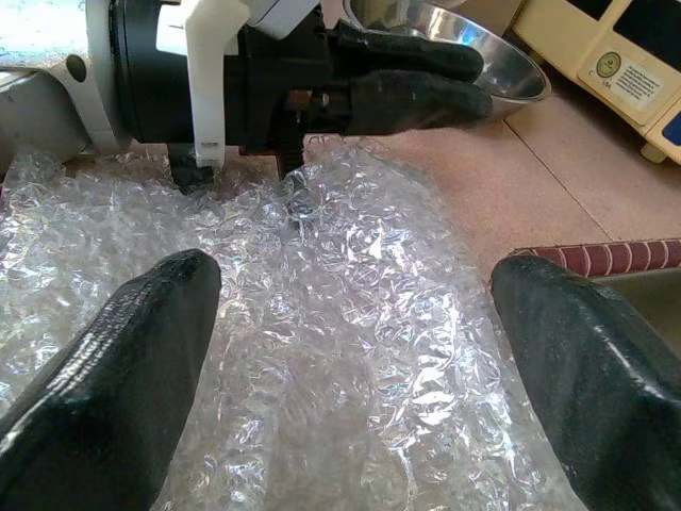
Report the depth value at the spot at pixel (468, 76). 7.5 in.
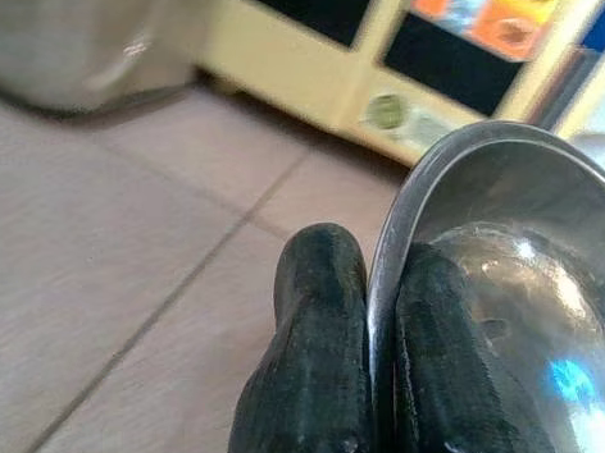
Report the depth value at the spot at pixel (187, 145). 10.5 in.
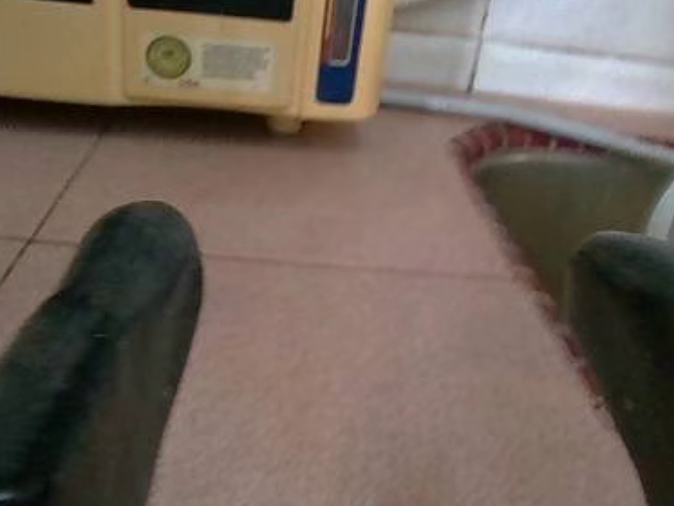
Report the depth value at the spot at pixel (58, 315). 2.9 in.
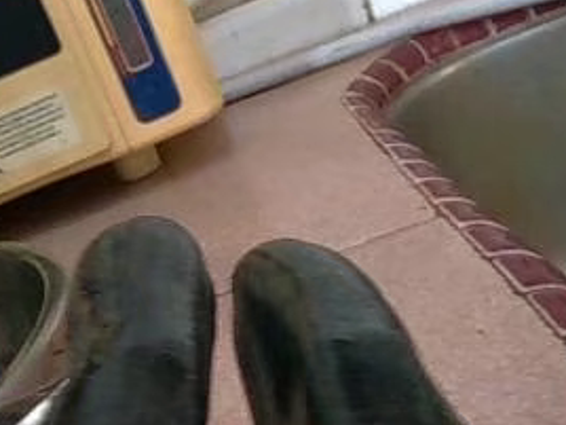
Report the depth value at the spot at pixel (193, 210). 11.9 in.
